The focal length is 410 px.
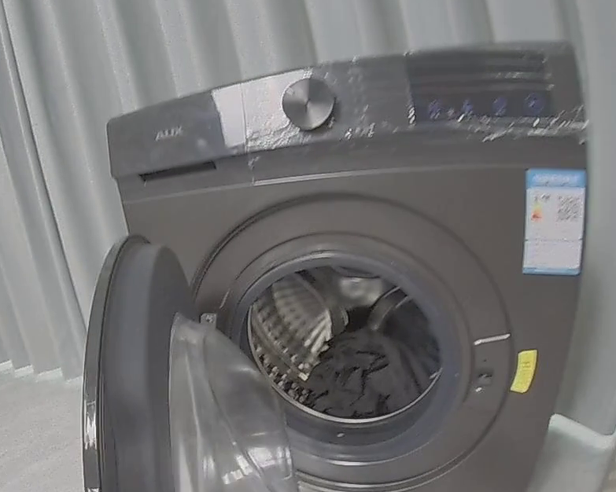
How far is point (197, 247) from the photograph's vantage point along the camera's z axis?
56.5cm

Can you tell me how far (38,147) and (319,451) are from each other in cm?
119.8

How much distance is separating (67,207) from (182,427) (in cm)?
113.5

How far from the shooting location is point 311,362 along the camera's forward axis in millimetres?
788

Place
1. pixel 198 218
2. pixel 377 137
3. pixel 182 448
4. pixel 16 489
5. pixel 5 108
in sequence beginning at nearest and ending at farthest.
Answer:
pixel 182 448 < pixel 377 137 < pixel 198 218 < pixel 16 489 < pixel 5 108

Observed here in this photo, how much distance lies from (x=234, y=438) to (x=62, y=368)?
136.4 centimetres

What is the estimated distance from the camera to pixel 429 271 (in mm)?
514

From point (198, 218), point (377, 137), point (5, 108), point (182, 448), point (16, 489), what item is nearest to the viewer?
point (182, 448)

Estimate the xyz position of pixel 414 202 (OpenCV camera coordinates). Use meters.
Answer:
(0.119, -0.050, 0.490)

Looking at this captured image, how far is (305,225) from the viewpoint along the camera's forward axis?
1.747ft

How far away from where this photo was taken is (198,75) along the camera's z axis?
1.01 m

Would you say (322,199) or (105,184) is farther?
(105,184)

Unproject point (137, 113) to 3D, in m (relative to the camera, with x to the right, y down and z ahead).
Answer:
(-0.221, -0.193, 0.537)

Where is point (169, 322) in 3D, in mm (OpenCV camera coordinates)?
(-117, 65, 337)

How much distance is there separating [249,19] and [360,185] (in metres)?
0.69

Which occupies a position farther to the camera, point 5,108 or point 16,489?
point 5,108

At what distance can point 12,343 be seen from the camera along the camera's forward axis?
1414 mm

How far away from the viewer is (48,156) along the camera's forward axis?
1.12m

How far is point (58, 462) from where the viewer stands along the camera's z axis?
0.92m

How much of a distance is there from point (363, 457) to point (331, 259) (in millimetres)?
309

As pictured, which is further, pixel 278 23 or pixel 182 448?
pixel 278 23

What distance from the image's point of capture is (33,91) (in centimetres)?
107.4

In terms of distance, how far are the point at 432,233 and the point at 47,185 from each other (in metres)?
1.17
